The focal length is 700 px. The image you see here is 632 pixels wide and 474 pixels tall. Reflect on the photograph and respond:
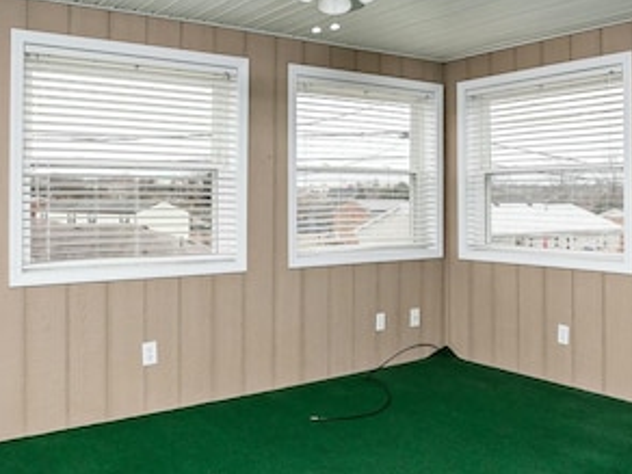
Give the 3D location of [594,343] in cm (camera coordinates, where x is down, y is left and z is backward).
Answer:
(66, -176, -447)

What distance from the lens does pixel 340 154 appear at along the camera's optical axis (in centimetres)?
489

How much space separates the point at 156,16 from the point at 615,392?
359 cm

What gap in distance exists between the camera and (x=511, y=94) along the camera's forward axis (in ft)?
16.1

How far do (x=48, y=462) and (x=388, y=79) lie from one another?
3.29 meters

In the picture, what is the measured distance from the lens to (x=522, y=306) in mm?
4898

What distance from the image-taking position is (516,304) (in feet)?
16.2

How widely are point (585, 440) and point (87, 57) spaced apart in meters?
3.35

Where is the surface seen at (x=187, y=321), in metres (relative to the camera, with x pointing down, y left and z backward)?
(0.50, 0.77, -4.28)

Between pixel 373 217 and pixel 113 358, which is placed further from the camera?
pixel 373 217

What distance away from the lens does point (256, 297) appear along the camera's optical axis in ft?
14.9

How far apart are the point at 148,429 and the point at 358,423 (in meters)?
1.14

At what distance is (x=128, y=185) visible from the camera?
4.07m

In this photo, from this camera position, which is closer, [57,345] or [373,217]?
[57,345]

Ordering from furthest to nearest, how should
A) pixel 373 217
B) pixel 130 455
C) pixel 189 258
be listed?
1. pixel 373 217
2. pixel 189 258
3. pixel 130 455

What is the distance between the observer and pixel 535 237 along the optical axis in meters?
4.85

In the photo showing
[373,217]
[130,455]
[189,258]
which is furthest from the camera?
[373,217]

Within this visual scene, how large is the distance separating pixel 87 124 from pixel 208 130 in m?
0.74

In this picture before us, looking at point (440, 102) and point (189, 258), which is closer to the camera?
point (189, 258)

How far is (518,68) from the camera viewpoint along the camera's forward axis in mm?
4803

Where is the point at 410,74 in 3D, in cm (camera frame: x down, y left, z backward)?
(-122, -71, -518)

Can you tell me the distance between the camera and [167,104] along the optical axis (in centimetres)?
417

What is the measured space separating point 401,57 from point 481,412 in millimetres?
2570
